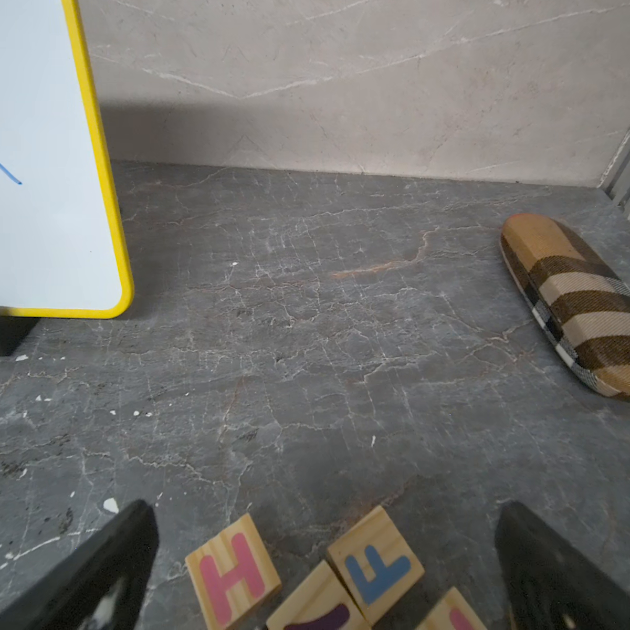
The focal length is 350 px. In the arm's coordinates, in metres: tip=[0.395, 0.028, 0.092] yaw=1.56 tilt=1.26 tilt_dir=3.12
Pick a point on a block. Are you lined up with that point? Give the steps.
Block: pixel (233, 576)
Spot straight below the gripper: (328, 578)
Error right in the picture ≈ -0.038 m
Error up in the picture ≈ 0.001 m
Picture right, in the arm's axes = (cos(yaw), sin(yaw)) = (cos(1.56), sin(1.56)) = (0.011, 1.000)
Picture up, in the arm's axes = (-sin(yaw), cos(yaw)) = (-1.000, 0.011)
Move = error right * picture right + error up * picture up = -0.038 * (0.011, 1.000) + 0.001 * (-1.000, 0.011) = (-0.001, -0.038) m
New position = tip + move = (0.395, 0.028) + (-0.001, -0.038) = (0.394, -0.010) m
Length of the move = sqrt((-0.001)^2 + (-0.038)^2) = 0.038 m
Lined up (within 0.02 m)? 0.038 >= 0.02, so no
